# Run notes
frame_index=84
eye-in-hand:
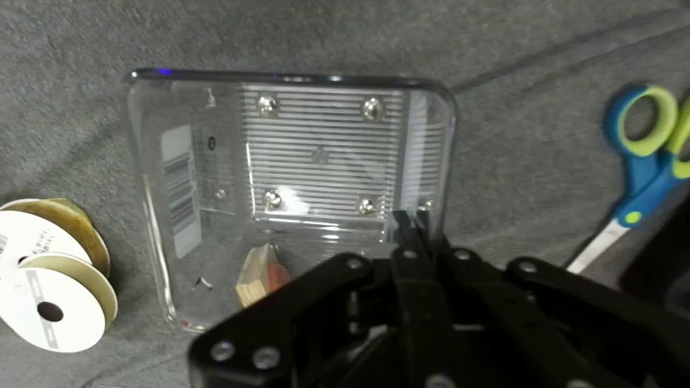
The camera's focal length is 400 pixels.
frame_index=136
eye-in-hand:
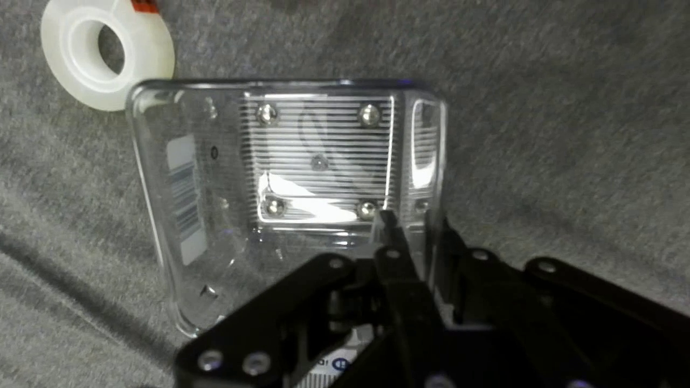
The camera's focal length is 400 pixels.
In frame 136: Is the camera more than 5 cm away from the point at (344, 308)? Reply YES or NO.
YES

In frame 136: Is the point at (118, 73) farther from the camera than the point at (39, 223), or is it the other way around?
The point at (39, 223) sits farther back.

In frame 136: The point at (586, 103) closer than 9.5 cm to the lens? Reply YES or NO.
NO

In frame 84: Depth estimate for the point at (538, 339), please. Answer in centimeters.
Looks like 8.3 cm.

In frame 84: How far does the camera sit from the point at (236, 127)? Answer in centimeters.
The point at (236, 127) sits about 21.6 cm away.

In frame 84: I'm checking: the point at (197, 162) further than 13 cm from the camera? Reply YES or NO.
YES

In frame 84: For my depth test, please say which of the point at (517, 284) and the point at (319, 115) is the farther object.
The point at (319, 115) is more distant.

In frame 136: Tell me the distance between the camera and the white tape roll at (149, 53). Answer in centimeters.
Around 18.7 cm.

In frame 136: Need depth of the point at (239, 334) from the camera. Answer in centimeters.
Estimated at 8.9 cm.

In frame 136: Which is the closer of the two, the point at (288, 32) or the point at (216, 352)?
That's the point at (216, 352).

